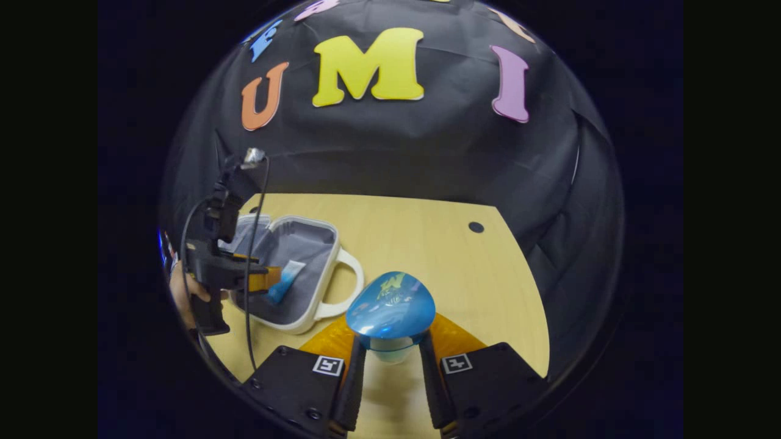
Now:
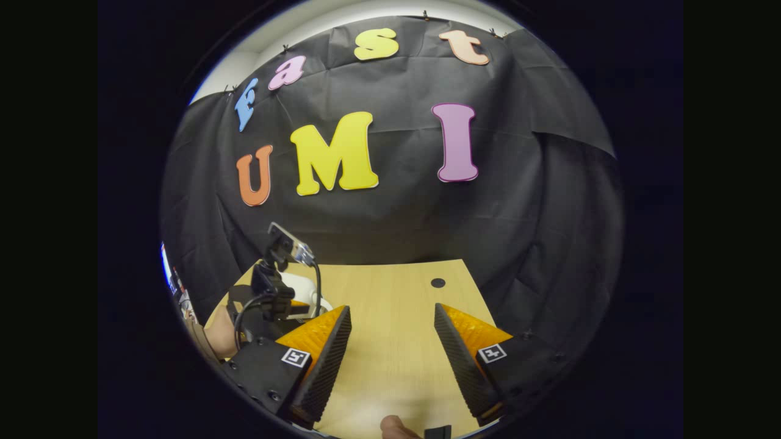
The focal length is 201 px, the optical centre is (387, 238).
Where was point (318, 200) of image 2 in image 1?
[339, 112]
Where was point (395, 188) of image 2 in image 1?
[442, 105]
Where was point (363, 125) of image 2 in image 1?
[412, 39]
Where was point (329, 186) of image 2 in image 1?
[358, 95]
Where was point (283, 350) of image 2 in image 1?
on the gripper
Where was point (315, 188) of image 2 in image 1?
[338, 96]
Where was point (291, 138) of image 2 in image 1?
[316, 49]
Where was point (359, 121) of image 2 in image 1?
[406, 35]
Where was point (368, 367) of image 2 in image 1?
hidden
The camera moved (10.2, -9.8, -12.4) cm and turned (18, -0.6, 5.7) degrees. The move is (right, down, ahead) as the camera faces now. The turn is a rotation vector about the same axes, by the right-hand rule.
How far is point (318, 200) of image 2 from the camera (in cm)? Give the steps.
Same point in image 1: (339, 112)
Lens distortion: too large to triangulate
Estimated depth ≈ 76.6 cm
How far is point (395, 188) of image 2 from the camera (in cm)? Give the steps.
Same point in image 1: (442, 105)
Lens distortion: too large to triangulate
Estimated depth ≈ 71.1 cm
